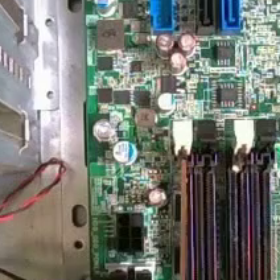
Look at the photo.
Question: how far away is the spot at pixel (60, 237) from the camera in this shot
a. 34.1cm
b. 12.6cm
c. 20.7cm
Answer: c

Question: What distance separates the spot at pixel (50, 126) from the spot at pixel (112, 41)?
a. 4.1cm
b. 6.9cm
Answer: a

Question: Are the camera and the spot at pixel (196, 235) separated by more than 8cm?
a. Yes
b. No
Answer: a

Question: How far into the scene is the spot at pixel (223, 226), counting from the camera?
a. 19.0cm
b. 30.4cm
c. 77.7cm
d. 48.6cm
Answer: a

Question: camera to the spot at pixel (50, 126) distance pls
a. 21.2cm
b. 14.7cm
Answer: a

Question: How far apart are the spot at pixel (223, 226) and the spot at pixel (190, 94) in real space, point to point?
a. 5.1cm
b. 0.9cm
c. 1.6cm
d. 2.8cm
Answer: a

